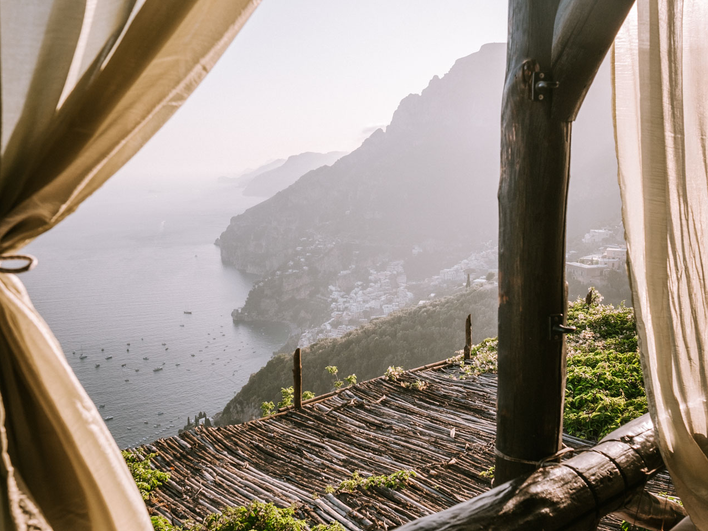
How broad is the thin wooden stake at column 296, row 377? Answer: 6 centimetres, roughly.
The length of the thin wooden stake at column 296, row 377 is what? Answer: Probably 44 centimetres.
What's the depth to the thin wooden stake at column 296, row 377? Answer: Around 434 centimetres.
